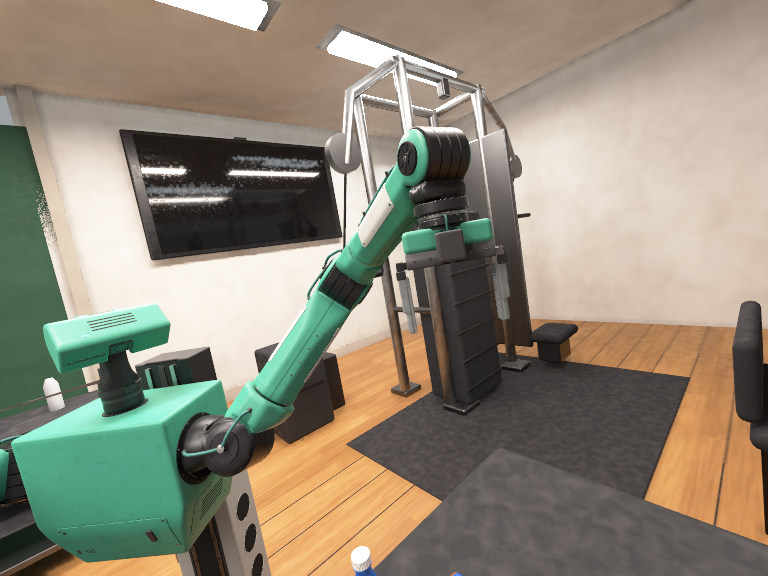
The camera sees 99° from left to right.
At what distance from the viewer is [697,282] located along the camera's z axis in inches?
149.70

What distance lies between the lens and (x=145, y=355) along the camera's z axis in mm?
3548

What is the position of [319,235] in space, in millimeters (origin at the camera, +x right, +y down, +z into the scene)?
(-944, -768, 4828)

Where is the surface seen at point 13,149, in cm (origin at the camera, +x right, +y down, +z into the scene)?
(-333.0, -124.5, 296.6)

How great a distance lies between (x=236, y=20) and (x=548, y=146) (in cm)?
407.2

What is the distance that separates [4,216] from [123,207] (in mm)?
854

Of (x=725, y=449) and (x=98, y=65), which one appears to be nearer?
(x=725, y=449)

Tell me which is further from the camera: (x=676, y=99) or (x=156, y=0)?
(x=676, y=99)

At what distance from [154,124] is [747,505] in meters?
5.546

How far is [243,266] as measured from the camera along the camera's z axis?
13.901 feet

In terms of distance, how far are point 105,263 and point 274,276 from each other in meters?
1.764

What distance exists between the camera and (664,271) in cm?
400.2

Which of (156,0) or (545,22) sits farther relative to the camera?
(545,22)

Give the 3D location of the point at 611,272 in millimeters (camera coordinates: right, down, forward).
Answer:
(3044, -207, 4414)

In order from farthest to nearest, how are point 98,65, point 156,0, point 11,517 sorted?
point 98,65
point 156,0
point 11,517

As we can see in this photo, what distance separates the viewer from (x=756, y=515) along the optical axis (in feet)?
4.970

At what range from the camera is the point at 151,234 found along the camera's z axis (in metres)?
3.527

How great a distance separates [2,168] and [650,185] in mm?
6639

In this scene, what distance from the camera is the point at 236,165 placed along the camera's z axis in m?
4.096

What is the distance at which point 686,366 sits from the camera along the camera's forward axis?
2976 millimetres

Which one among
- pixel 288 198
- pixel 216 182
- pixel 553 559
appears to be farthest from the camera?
pixel 288 198

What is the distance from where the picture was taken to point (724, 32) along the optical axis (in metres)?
3.288

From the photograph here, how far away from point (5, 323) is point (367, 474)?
342.3 cm
